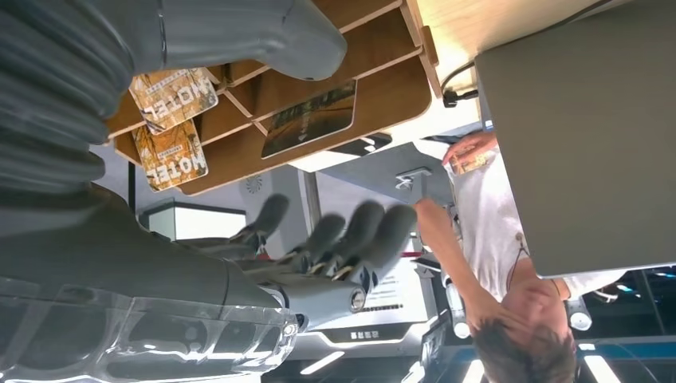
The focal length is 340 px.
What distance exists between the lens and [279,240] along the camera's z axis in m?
1.378

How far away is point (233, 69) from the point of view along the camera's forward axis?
0.586 feet

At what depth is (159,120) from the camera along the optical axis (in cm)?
19.2
